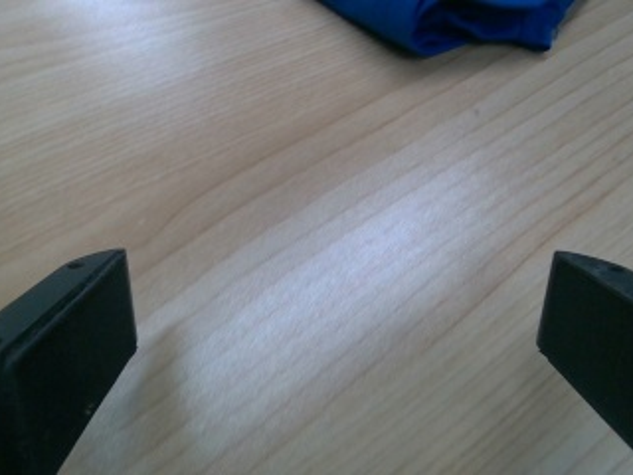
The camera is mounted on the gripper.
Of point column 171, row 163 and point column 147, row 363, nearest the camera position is point column 147, row 363.
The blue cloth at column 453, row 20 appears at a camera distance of 16.4cm.
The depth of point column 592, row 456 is 10.3cm.
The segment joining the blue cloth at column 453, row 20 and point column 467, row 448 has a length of 14.7cm.
